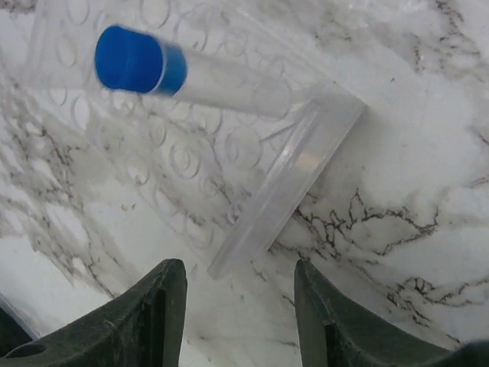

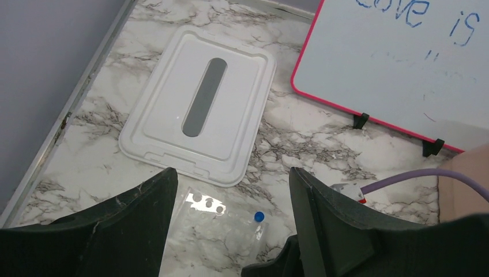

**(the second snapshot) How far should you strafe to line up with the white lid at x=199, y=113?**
7.4 centimetres left

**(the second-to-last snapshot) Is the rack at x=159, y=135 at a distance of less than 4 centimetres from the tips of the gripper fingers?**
No

